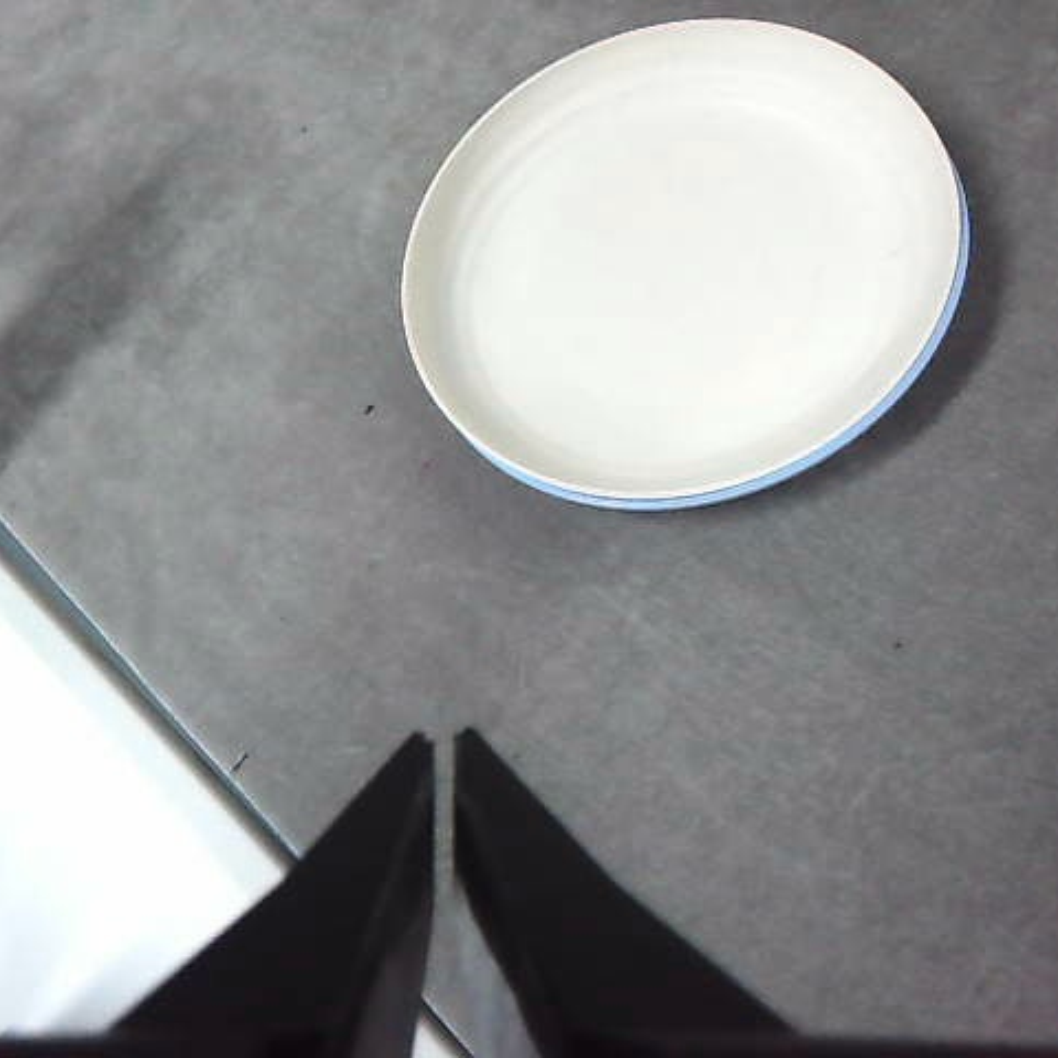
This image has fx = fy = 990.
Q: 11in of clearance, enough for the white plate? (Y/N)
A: Y
